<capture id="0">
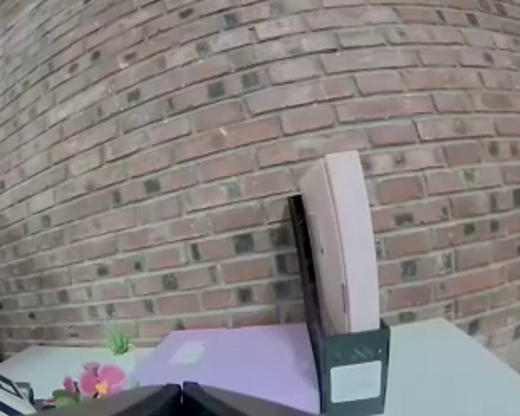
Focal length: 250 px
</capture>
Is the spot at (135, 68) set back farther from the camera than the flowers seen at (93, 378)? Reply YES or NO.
YES
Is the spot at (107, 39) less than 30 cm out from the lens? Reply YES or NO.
NO
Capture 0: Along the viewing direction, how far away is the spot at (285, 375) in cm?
roughly 33.7 cm
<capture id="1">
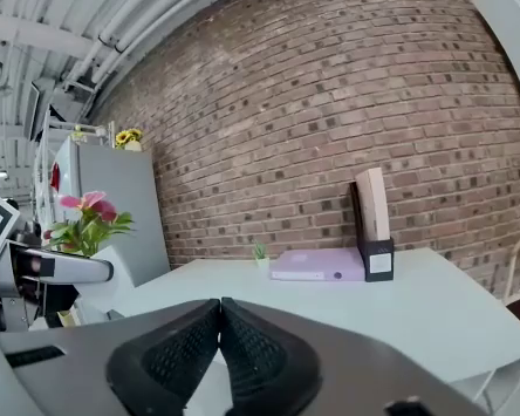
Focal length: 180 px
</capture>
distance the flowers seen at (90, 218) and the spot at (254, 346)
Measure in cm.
roughly 23.4 cm
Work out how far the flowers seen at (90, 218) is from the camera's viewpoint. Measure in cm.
roughly 16.0 cm
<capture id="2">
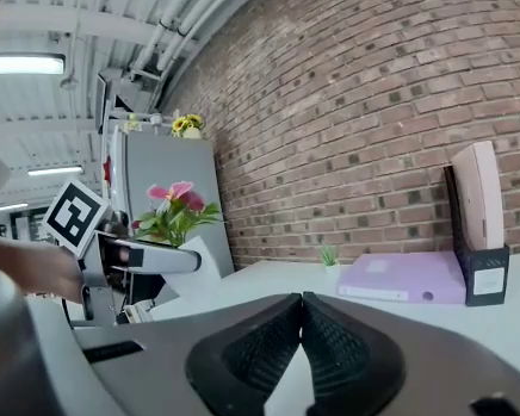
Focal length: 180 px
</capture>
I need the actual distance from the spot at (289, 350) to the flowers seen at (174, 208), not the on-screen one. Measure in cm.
roughly 21.2 cm
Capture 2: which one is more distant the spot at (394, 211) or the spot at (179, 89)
the spot at (179, 89)
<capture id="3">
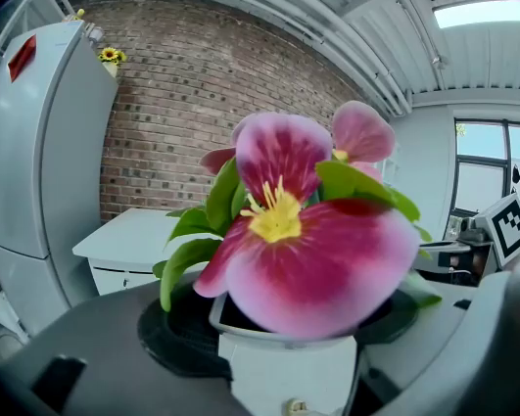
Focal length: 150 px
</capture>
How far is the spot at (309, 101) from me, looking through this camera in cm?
roughly 112.9 cm
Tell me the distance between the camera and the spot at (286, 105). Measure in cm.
roughly 106.3 cm
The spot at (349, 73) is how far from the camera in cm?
roughly 119.5 cm
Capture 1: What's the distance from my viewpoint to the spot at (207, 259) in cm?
roughly 102.3 cm
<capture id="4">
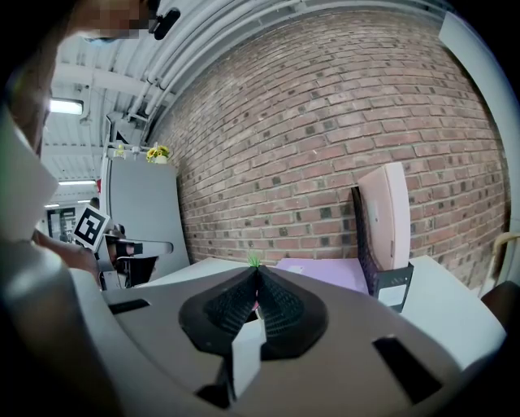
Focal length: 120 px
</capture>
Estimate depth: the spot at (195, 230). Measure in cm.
roughly 90.0 cm
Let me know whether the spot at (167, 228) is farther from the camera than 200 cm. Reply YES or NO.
NO
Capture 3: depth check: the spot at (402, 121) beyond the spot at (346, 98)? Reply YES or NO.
YES
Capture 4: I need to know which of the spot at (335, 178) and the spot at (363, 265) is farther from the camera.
the spot at (335, 178)
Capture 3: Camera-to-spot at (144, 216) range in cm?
roughly 77.9 cm
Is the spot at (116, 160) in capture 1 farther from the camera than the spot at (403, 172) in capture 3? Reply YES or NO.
NO
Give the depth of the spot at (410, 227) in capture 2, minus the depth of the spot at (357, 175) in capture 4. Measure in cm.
7.7 cm
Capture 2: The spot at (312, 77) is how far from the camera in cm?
roughly 65.3 cm
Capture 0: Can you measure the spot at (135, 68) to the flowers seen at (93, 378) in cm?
roughly 68.9 cm
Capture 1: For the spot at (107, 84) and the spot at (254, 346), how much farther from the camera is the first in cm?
roughly 128.0 cm
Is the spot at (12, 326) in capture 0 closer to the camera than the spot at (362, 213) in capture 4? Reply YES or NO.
NO
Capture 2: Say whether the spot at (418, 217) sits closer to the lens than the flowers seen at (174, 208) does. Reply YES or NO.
NO
